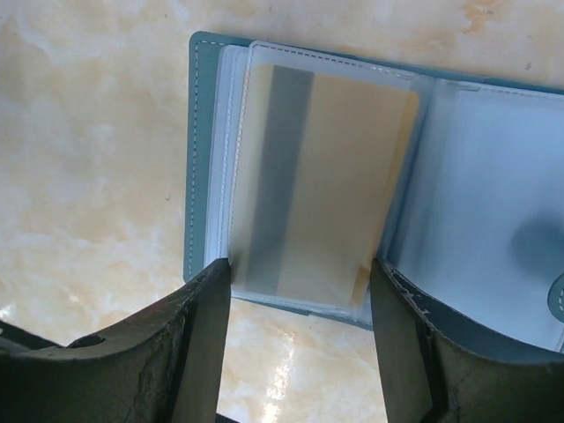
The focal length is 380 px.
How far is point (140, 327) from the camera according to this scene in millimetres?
83

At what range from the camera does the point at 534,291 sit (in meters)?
0.13

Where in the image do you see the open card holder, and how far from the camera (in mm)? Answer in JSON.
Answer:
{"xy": [521, 203], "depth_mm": 119}

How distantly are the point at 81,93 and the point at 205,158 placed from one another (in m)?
0.06

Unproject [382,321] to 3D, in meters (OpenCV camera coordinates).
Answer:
(0.032, 0.035, 0.120)

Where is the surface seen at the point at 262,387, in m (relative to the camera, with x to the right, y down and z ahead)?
(-0.010, 0.087, 0.188)

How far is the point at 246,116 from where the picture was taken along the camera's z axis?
0.434ft

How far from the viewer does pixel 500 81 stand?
119mm

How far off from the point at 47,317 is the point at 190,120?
0.14 meters

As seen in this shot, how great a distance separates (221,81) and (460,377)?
12.5cm

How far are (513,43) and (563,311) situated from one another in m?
0.09

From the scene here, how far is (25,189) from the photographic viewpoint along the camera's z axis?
0.632 ft

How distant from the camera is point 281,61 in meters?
0.12

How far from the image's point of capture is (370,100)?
122 mm

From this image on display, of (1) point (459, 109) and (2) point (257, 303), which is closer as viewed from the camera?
(1) point (459, 109)

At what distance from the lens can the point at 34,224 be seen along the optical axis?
19.8 cm

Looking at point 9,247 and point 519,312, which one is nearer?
point 519,312
